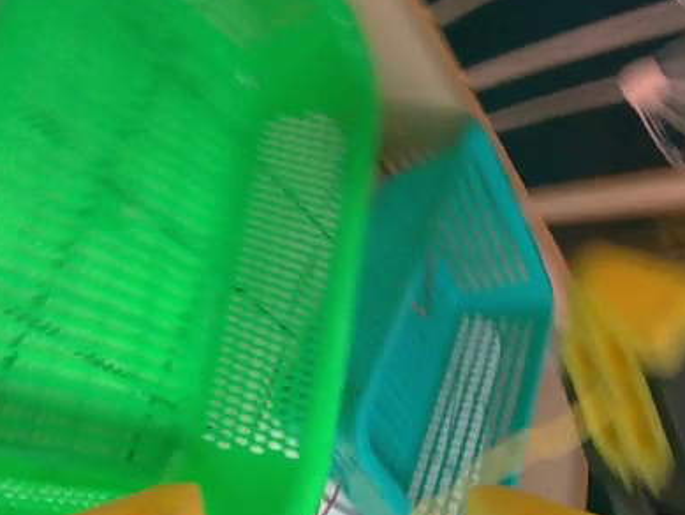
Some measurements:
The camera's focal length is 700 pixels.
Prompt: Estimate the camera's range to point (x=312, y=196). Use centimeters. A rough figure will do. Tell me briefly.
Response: Point (x=312, y=196) has a depth from the camera of 49 centimeters.

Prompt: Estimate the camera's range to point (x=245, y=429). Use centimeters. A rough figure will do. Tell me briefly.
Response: Point (x=245, y=429) has a depth from the camera of 44 centimeters.

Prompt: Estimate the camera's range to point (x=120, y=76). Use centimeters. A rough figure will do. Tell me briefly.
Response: Point (x=120, y=76) has a depth from the camera of 43 centimeters.

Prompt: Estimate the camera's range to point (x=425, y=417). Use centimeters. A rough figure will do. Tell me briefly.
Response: Point (x=425, y=417) has a depth from the camera of 71 centimeters.

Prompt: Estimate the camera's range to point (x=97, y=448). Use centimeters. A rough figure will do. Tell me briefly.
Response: Point (x=97, y=448) has a depth from the camera of 40 centimeters.

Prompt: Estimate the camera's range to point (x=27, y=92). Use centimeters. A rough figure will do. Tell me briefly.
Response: Point (x=27, y=92) has a depth from the camera of 38 centimeters.

